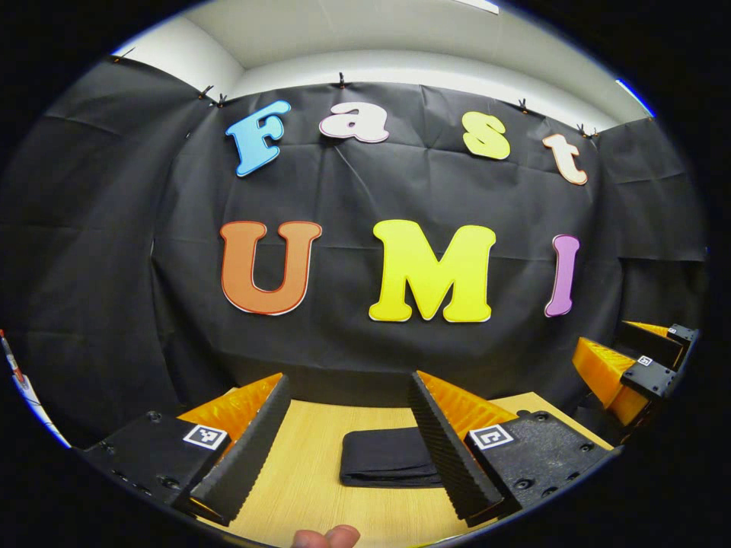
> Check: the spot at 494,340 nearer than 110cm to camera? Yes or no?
yes
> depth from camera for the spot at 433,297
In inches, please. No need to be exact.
roughly 25in
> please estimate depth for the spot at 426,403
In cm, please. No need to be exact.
roughly 10cm
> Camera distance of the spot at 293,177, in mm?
roughly 688mm
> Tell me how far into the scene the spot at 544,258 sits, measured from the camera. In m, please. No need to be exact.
roughly 0.63m
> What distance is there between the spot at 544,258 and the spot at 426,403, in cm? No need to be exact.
roughly 77cm
